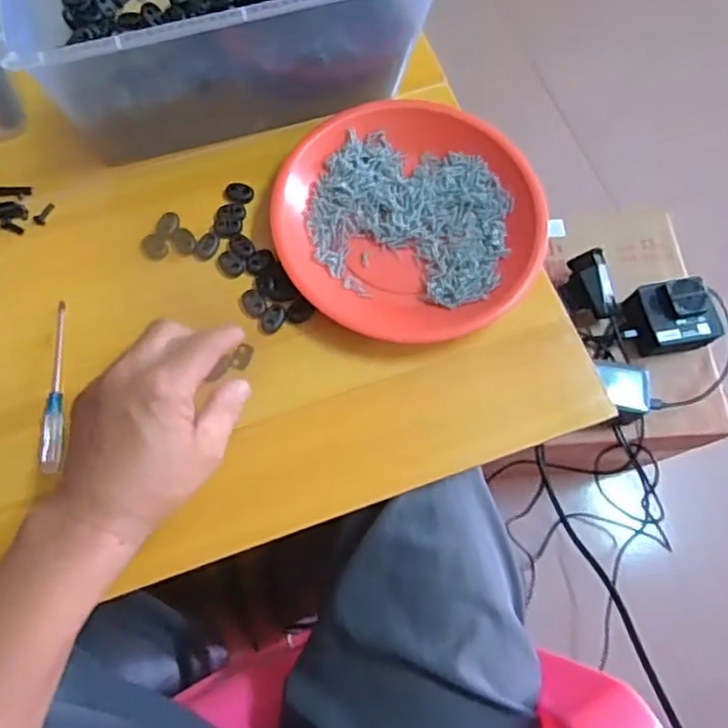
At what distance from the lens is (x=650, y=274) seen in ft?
2.672

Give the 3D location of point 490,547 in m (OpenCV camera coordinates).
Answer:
(0.087, 0.125, 0.483)

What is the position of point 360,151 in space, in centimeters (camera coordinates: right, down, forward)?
(-0.3, -16.6, 50.1)

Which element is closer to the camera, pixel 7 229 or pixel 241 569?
pixel 7 229

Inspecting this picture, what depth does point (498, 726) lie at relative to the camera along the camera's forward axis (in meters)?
0.451

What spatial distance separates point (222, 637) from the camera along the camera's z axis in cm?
79.1

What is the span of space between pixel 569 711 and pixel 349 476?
0.631 feet

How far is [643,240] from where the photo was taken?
818 mm

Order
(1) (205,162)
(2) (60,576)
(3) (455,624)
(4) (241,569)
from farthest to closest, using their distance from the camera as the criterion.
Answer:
(4) (241,569) > (1) (205,162) > (3) (455,624) > (2) (60,576)

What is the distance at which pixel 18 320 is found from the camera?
1.517ft

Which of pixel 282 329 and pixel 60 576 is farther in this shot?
pixel 282 329

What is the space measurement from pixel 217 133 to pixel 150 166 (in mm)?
65

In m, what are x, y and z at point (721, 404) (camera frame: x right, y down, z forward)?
(0.392, 0.040, 0.764)

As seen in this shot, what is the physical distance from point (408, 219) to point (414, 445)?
6.52 inches

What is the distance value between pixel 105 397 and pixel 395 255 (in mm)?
230

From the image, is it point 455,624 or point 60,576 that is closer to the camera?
point 60,576

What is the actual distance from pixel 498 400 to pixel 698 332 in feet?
1.258

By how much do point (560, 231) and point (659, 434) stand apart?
26.2 cm

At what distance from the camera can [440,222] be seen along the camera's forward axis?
49.4cm

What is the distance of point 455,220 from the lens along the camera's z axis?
1.620ft

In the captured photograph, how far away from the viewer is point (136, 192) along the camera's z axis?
0.497m

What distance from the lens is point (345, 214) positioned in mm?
490

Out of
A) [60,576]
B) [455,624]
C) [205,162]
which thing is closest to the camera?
[60,576]
